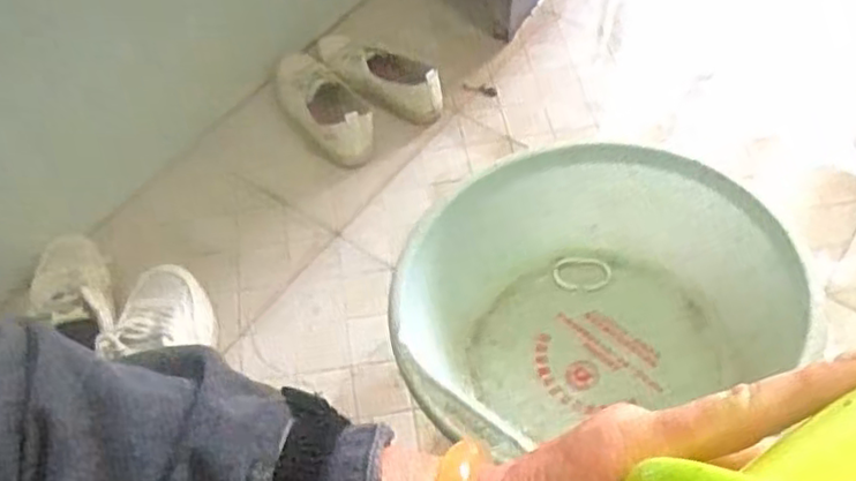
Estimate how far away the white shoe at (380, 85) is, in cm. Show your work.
Edge pixels: (317, 56), (443, 97)
Real span across the view: about 22.0 cm
Apparent span = sqrt((443 - 317)^2 + (97 - 56)^2) = 133 px
Focal length: about 760 px
Depth = focal length * real span / apparent span = 760 * 22.0 / 133 = 125.7 cm
